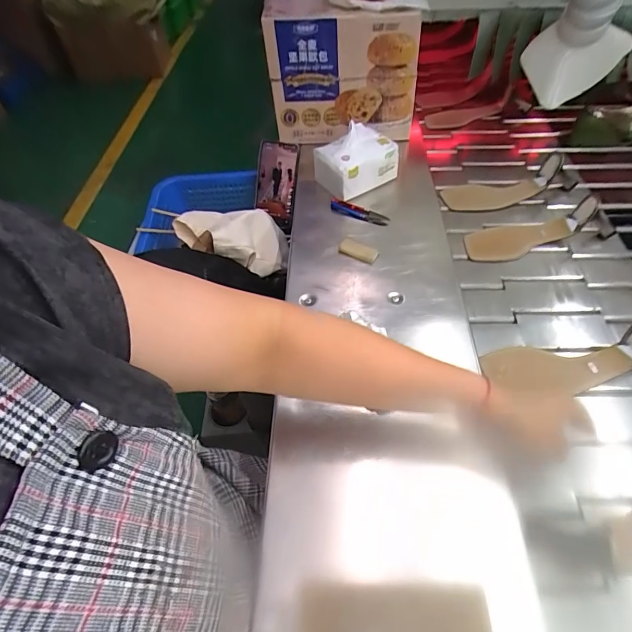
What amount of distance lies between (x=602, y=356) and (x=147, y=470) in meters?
0.552

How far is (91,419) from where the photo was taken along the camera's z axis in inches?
8.09

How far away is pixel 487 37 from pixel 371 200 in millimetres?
605

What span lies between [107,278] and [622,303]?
68.2cm

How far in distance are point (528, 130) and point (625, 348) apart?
65.4 cm

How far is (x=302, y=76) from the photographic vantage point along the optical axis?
73.7 cm

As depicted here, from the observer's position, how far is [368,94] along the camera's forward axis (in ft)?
2.536

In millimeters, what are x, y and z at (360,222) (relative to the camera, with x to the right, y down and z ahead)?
(77, -158, 673)

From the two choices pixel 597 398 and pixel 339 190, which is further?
pixel 339 190

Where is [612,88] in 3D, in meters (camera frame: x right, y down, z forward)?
(0.750, -0.575, 0.968)

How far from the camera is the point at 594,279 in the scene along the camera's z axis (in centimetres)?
61.6

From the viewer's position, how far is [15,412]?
184 mm

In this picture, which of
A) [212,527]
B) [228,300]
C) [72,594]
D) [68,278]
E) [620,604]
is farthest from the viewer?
[620,604]

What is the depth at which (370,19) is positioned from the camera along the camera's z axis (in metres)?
0.711

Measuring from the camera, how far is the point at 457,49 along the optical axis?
4.484 feet

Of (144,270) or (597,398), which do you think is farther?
(597,398)

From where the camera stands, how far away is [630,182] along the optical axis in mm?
799

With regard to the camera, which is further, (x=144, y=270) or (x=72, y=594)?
(x=144, y=270)

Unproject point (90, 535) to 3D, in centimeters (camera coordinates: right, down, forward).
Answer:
(-10.3, 10.1, 19.5)

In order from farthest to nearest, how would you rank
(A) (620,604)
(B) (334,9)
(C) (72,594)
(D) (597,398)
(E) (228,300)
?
1. (B) (334,9)
2. (D) (597,398)
3. (A) (620,604)
4. (E) (228,300)
5. (C) (72,594)

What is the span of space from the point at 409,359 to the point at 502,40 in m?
0.944

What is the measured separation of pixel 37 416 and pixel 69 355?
0.030m

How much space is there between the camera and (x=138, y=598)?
0.659ft
